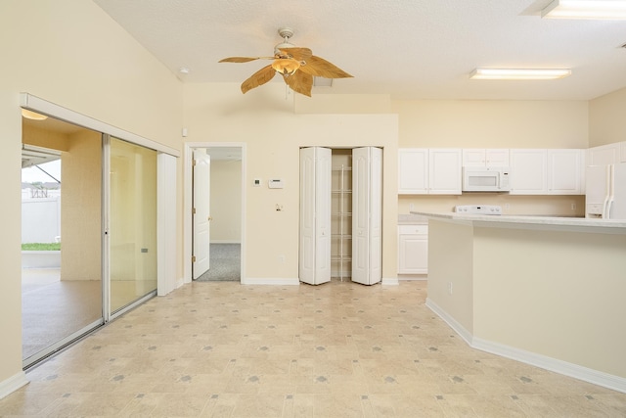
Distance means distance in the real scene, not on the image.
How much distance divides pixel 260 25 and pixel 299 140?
1.89m

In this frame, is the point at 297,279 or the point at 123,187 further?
the point at 297,279

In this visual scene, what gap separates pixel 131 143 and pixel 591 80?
649 centimetres

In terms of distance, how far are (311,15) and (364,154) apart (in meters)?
2.23

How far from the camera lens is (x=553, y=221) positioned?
224cm

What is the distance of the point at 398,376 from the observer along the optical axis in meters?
2.32

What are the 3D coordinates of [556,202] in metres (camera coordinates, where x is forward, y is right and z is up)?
(5.67, 4.37, 0.12)

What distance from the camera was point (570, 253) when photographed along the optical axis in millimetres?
2352

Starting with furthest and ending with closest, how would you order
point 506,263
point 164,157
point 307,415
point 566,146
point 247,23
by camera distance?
1. point 566,146
2. point 164,157
3. point 247,23
4. point 506,263
5. point 307,415

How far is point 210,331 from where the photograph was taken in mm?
3131

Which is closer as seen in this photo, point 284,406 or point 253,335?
point 284,406

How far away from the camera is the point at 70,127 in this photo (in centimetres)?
304

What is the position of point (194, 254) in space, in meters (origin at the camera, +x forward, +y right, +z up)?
(5.12, -1.93, -0.73)

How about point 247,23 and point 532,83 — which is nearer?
point 247,23

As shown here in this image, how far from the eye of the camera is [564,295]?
2385 millimetres

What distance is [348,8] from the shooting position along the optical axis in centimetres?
302

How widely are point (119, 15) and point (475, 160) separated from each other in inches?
208

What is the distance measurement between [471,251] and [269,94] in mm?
3714

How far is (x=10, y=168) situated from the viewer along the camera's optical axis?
6.93 feet

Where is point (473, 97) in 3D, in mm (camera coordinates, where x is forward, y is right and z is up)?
(5508, 2808, 1946)

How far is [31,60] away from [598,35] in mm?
5342

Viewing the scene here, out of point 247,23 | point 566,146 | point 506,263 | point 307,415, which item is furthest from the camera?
point 566,146

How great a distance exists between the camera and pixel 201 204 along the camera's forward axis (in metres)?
5.34
